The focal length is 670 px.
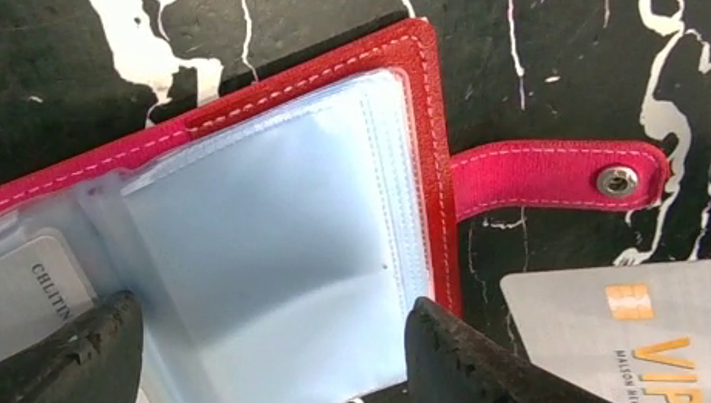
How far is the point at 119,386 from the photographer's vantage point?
4.74 inches

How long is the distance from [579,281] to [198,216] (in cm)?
8.5

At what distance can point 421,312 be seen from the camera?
13.2 centimetres

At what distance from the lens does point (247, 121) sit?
134 millimetres

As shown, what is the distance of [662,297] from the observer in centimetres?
15.0

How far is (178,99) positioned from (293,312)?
0.059 metres

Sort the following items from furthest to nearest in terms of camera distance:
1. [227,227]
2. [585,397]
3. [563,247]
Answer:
[563,247]
[227,227]
[585,397]

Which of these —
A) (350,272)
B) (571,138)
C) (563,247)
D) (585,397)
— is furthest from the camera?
(563,247)

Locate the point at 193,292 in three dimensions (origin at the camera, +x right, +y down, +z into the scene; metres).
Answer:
(-0.036, 0.020, 0.143)

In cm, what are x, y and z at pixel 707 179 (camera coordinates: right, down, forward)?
(12.1, -0.7, 24.5)

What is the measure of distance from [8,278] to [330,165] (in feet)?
0.226

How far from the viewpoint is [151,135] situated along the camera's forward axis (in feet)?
0.424

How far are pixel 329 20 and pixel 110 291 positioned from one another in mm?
73

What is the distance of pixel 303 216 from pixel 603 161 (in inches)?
3.27

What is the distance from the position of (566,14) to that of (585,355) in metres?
0.084

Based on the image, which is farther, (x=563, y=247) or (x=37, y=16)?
(x=563, y=247)

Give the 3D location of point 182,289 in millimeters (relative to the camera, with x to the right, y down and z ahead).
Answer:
(-38, 19, 141)

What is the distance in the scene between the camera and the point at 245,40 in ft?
0.436

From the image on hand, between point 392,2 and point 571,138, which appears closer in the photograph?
point 392,2

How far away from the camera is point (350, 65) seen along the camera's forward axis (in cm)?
14.5

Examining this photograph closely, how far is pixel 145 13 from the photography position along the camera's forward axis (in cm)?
12.0

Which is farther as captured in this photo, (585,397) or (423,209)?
(423,209)

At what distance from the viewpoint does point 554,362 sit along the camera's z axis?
0.172 meters
